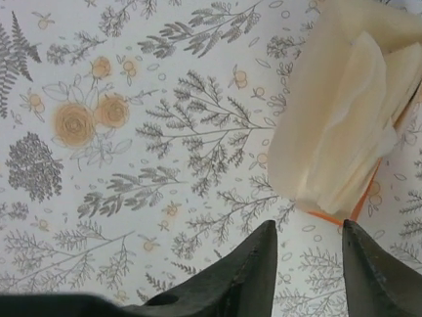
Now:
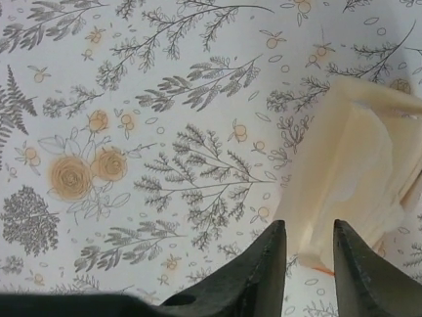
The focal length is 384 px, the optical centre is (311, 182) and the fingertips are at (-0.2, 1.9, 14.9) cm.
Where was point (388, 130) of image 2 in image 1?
[382, 52]
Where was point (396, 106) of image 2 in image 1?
[389, 29]
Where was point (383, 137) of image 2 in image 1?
[377, 59]
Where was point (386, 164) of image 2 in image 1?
[380, 88]
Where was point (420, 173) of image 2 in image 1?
[413, 96]
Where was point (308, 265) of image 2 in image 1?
[305, 210]
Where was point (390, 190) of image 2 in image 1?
[383, 114]
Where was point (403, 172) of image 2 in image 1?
[396, 95]
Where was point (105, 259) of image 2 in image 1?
[107, 205]
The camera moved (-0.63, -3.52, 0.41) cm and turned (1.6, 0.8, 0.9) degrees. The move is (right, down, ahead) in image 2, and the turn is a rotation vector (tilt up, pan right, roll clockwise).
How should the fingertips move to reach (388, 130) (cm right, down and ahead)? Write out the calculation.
Same point in image 1: (382, 52)
Lens distortion: small
Corrected for the turn = (382, 52) rotated by (-1.6, -0.8, -0.9) degrees = (374, 63)
Parallax in y = 63 − 130 = -67 px
Pixels from centre = 63 − 182 = -119 px
Depth = (focal length × move down − pixels from centre × move ahead) ÷ parallax = (384 × (-3.52) − (-119) × 0.41) ÷ (-67) = (-1351.68 − (-48.79)) ÷ (-67) = -1302.89 ÷ (-67) = 19.4 cm
Right of the camera = (x − centre x) × depth ÷ focal length = (388 − 311) × 19.4 ÷ 384 = 3.9 cm
Down from the camera = (y − centre y) × depth ÷ focal length = (130 − 182) × 19.4 ÷ 384 = -2.6 cm
Offset = (right, down, depth) − fingertips = (3.9, -2.6, 19.4) − (-0.2, 1.9, 14.9) = (4.1, -4.5, 4.5) cm
Would the fingertips close on that exact spot? no
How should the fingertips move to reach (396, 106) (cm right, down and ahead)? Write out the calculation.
Same point in image 1: (389, 29)
Lens distortion: small
Corrected for the turn = (389, 29) rotated by (-1.6, -0.8, -0.9) degrees = (380, 41)
Parallax in y = 41 − 106 = -65 px
Pixels from centre = 41 − 182 = -141 px
Depth = (focal length × move down − pixels from centre × move ahead) ÷ parallax = (384 × (-3.52) − (-141) × 0.41) ÷ (-65) = (-1351.68 − (-57.81)) ÷ (-65) = -1293.87 ÷ (-65) = 19.9 cm
Right of the camera = (x − centre x) × depth ÷ focal length = (396 − 311) × 19.9 ÷ 384 = 4.4 cm
Down from the camera = (y − centre y) × depth ÷ focal length = (106 − 182) × 19.9 ÷ 384 = -3.9 cm
Offset = (right, down, depth) − fingertips = (4.4, -3.9, 19.9) − (-0.2, 1.9, 14.9) = (4.6, -5.8, 5.0) cm
Would the fingertips close on that exact spot? no
